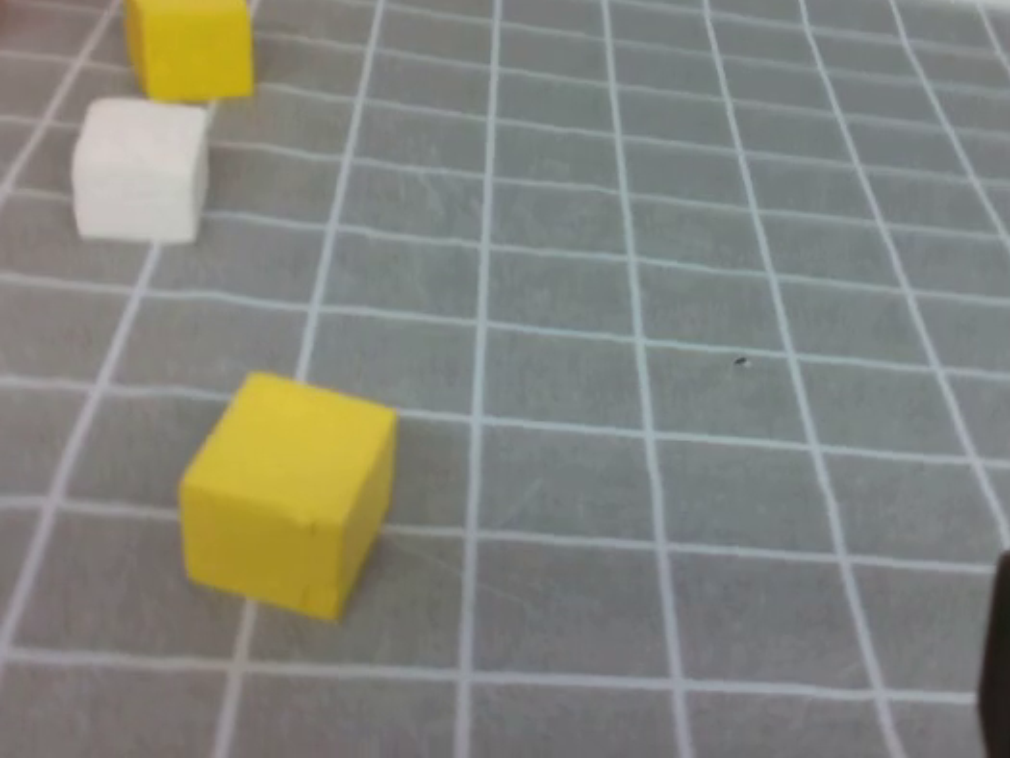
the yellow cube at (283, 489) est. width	1.8 inches.
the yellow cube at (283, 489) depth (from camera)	9.6 inches.
